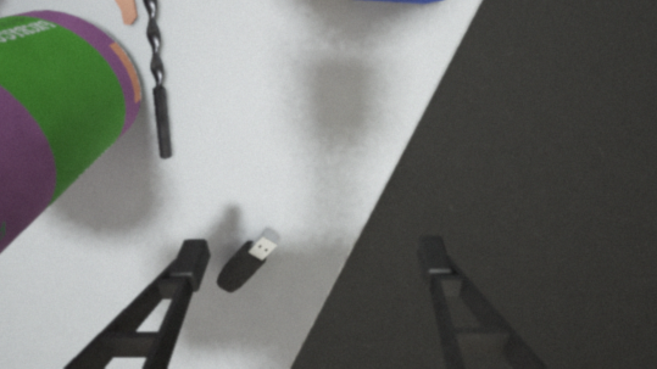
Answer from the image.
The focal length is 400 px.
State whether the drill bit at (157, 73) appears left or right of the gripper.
left

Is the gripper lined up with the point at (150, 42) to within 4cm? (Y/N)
N.

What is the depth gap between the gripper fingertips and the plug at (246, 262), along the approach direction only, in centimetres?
3.2

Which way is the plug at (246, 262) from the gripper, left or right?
left

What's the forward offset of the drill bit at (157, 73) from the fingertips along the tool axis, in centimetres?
4.9

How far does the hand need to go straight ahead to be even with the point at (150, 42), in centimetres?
5.1

